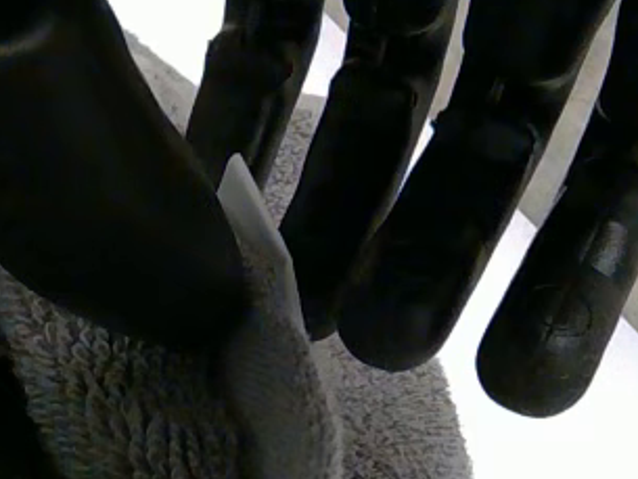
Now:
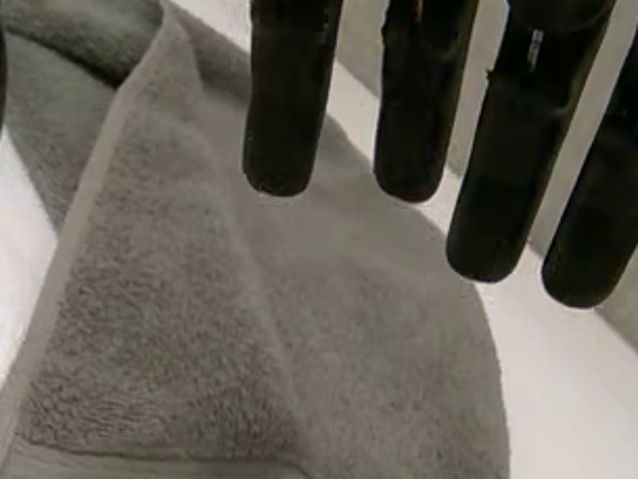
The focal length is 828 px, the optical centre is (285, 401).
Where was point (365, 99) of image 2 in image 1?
out of view
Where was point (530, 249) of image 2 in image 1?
hidden
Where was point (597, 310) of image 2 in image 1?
hidden
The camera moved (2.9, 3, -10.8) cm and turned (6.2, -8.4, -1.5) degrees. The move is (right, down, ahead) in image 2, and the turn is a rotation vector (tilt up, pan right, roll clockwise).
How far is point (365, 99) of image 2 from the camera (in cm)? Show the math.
Match in image 1: out of view, so can't triangulate
Estimated depth ~ 78.9 cm
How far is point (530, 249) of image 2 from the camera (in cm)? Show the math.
Match in image 1: hidden, so can't triangulate
Estimated depth ~ 72.2 cm
